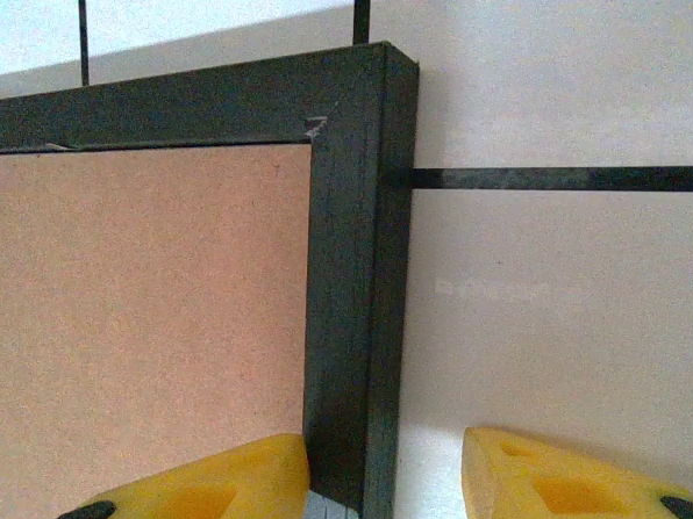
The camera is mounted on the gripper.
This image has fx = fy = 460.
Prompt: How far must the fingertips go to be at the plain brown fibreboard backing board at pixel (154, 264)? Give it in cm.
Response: 7.8 cm.

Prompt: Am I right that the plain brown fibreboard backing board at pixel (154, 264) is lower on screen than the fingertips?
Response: No.

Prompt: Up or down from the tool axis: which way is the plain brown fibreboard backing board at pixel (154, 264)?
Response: Up.

